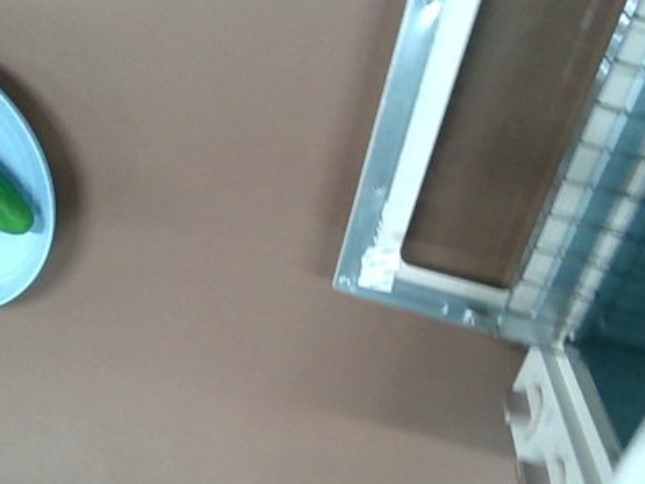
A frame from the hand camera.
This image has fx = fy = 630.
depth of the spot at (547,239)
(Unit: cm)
43.4 cm.
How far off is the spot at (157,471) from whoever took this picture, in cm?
60.6 cm.
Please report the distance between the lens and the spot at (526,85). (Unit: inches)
17.2 in.
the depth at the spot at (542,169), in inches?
18.0 in.
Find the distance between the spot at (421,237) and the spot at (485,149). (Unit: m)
0.080 m.
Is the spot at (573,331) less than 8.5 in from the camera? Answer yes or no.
No.
